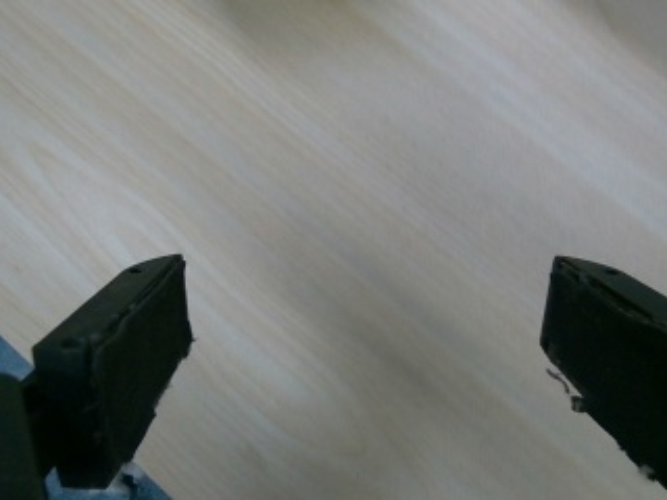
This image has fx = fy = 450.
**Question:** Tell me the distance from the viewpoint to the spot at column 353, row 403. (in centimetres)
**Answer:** 16.6 cm.

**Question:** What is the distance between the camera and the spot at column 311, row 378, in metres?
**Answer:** 0.167 m.

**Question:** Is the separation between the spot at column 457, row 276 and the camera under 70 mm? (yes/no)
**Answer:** No.

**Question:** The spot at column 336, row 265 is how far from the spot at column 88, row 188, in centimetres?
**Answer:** 10.3 cm.

